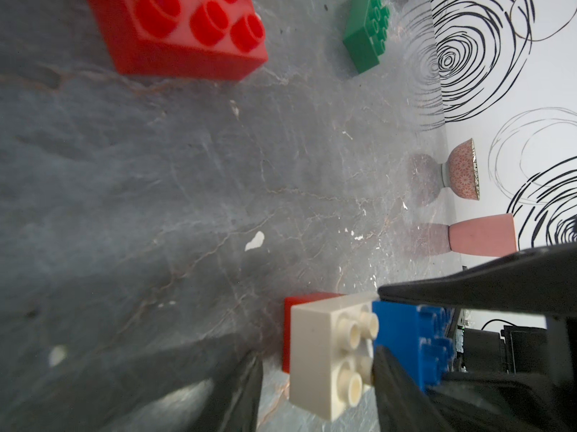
Q1. Operator question: is the blue brick at pixel [413, 325] to the gripper's left in this view? Format: JSON
A1. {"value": false}

Q2. For the fingers to point straight at the cream plastic brick at pixel [333, 324], how much horizontal and vertical travel is needed? (Unit: meters) Format: JSON Use signs: + is left and down.
A2. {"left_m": -0.006, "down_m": -0.020}

Q3. To point my fingers straight at the blue brick at pixel [413, 325], up or down in my image? Format: JSON
A3. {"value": "up"}

